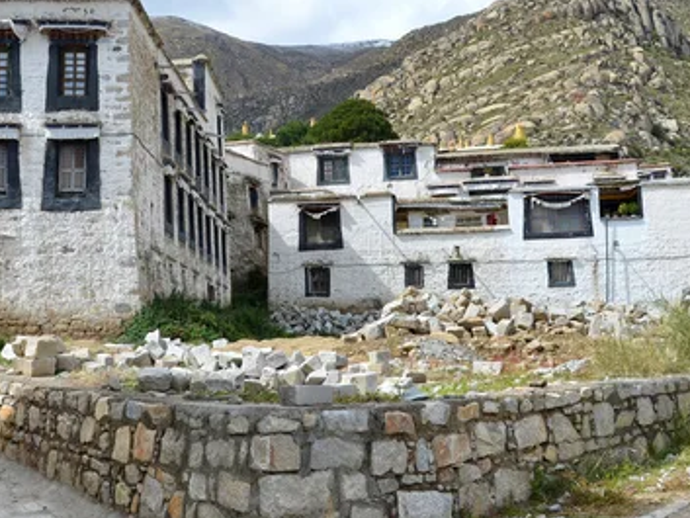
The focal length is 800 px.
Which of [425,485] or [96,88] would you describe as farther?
[96,88]

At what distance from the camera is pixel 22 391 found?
26.8 ft

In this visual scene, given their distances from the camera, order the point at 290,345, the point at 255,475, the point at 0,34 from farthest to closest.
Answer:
1. the point at 0,34
2. the point at 290,345
3. the point at 255,475

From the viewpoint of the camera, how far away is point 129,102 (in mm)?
22289

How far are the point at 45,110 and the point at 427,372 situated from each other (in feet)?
50.3

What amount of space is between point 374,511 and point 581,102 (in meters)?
55.6

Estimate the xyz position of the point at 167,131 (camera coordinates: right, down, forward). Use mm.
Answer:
(-5966, -4259, 26210)

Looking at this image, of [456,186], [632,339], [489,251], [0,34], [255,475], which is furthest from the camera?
[456,186]

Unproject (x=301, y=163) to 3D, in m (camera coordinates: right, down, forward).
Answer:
(-2.40, -5.32, 43.85)

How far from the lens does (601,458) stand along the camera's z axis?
747 cm

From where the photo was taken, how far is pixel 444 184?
42619 millimetres

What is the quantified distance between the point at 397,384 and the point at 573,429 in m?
1.99

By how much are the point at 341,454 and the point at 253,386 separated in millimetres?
1737

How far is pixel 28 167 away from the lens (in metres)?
21.8

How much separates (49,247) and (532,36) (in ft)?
189

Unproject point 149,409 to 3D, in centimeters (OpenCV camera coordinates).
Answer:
(-143, 110, 577)

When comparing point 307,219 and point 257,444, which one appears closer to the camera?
point 257,444

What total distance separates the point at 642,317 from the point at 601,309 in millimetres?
3440

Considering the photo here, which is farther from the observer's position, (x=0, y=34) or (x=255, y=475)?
(x=0, y=34)

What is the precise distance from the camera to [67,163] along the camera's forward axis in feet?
72.6

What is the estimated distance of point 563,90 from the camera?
58918 millimetres

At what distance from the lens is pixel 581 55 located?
62968 mm

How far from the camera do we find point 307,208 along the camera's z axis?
117 feet
